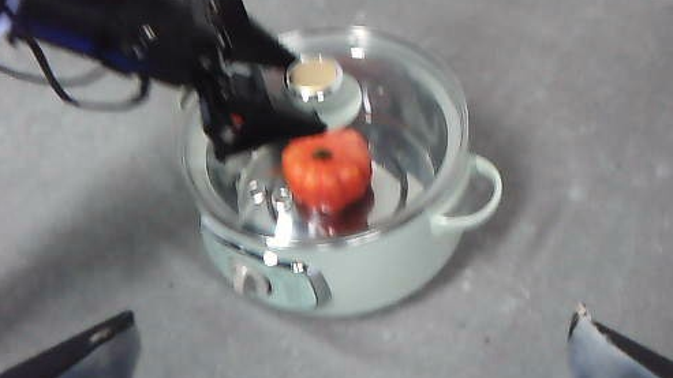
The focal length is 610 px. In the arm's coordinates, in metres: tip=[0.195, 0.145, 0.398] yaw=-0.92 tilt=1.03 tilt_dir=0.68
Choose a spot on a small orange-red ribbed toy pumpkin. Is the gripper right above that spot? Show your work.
Small orange-red ribbed toy pumpkin: at (326, 168)
Spot straight below the gripper: below the picture
Offset right in the picture: about -0.037 m
Offset up in the picture: about 0.286 m
Picture right, in the arm's axes = (cos(yaw), sin(yaw)) = (cos(-0.92), sin(-0.92)) = (0.606, -0.796)
Picture up, in the arm's axes = (-sin(yaw), cos(yaw)) = (0.796, 0.606)
Move = offset right * picture right + offset up * picture up = -0.037 * (0.606, -0.796) + 0.286 * (0.796, 0.606) = (0.205, 0.203) m
Goal = tip + move = (0.195, 0.145) + (0.205, 0.203) = (0.400, 0.348) m
Distance to move = sqrt(0.205^2 + 0.203^2) = 0.289 m
Lined up (within 0.02 m)? 0.289 >= 0.02, so no
